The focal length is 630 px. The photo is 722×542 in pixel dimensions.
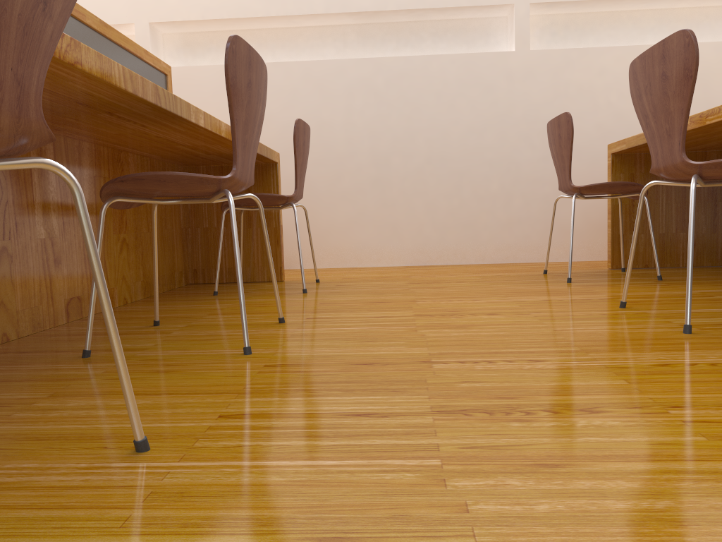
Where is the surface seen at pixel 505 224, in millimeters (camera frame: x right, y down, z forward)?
(839, -273, 3639)

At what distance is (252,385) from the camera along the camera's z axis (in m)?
1.09

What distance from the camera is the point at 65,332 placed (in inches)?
67.1

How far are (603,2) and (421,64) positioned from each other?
1088 mm

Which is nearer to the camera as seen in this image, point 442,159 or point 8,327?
point 8,327

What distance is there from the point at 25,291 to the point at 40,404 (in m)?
0.77

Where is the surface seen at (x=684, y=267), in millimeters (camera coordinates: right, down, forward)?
(1563, -15, 3024)

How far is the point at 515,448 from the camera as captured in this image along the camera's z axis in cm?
76

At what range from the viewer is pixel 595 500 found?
0.61m

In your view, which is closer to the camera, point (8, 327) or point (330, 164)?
point (8, 327)

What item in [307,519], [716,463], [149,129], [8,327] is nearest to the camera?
[307,519]

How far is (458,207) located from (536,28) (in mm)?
1190

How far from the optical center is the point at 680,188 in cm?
300

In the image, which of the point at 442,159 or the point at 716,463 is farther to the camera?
the point at 442,159

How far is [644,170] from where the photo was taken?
9.87 ft

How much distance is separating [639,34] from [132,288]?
10.6ft

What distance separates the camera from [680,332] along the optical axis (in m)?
1.43

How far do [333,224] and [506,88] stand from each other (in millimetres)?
1259

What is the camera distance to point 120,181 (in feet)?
4.48

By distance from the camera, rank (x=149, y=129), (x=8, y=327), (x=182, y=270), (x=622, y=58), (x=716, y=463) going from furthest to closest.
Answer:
1. (x=622, y=58)
2. (x=182, y=270)
3. (x=149, y=129)
4. (x=8, y=327)
5. (x=716, y=463)

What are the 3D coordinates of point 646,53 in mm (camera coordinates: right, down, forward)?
(724, -553, 1588)

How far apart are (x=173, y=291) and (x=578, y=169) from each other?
2.34m

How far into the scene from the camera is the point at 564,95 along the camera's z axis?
356 cm
